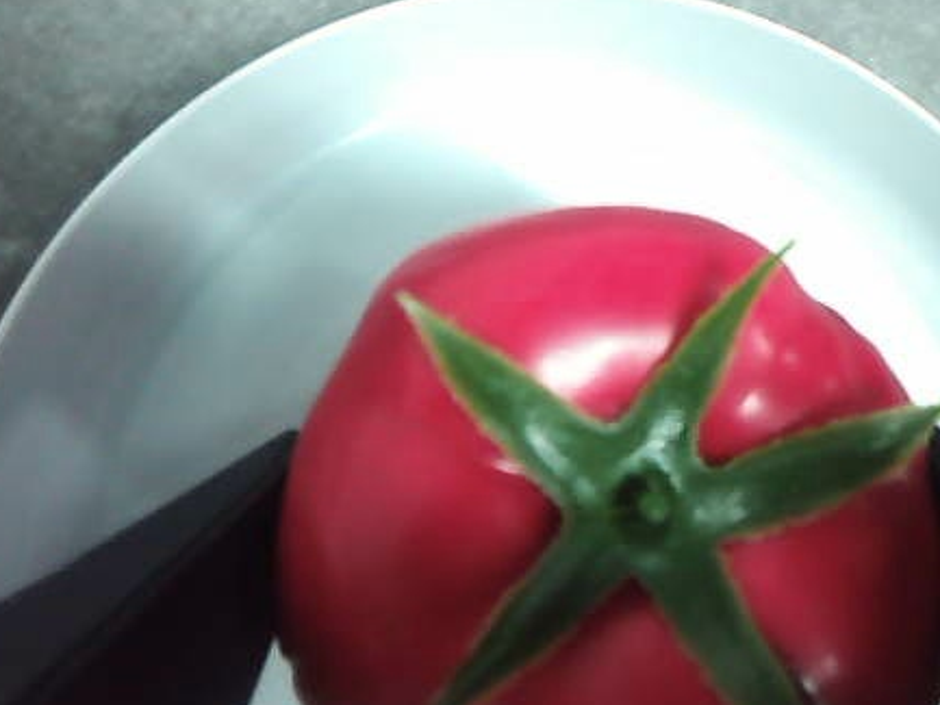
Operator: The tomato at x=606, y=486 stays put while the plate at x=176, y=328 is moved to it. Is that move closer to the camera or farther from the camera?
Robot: closer
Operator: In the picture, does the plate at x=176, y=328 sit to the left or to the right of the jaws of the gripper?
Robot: left
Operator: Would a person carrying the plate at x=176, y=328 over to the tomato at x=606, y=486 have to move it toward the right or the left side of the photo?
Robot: right
